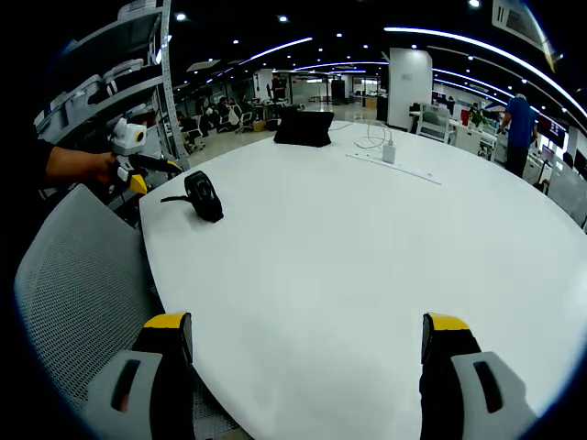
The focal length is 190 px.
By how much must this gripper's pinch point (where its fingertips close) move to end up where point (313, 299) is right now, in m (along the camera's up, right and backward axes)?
(-0.024, 0.010, -0.088)

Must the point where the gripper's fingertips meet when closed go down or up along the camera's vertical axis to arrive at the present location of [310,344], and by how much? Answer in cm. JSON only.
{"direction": "down", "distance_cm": 5.9}

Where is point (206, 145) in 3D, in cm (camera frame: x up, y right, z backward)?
(189.5, -223.3, -397.6)

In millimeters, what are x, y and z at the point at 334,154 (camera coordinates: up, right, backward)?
(222, 105, -581)

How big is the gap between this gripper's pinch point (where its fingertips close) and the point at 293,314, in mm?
83

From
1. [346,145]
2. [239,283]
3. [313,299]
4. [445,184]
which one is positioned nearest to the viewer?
[313,299]

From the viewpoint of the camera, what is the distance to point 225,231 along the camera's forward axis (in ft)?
1.061

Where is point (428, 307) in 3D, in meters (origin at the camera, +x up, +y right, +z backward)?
(-0.099, 0.153, -0.181)

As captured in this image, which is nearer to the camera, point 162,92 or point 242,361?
point 242,361

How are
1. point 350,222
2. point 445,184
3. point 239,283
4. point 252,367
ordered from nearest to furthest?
point 252,367 < point 239,283 < point 350,222 < point 445,184

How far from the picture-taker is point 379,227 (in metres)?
0.299

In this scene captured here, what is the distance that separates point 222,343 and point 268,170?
44.6cm

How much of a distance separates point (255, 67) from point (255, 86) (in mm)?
784

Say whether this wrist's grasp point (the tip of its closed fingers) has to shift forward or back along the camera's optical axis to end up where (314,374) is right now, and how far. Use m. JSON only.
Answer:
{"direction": "forward", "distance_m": 0.019}

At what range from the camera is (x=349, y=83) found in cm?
505.8

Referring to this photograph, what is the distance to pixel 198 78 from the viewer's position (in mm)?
4370

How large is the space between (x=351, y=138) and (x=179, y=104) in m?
6.410

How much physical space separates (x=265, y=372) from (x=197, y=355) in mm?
81

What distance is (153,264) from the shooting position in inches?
10.57

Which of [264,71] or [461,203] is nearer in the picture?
[461,203]

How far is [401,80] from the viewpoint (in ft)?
11.877

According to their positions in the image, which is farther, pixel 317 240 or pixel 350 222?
pixel 350 222

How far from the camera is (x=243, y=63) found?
456.6 cm

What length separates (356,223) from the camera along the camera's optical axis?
313 millimetres

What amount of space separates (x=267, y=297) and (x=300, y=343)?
0.070m

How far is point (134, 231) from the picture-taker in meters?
0.328

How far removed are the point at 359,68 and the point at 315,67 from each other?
1.483m
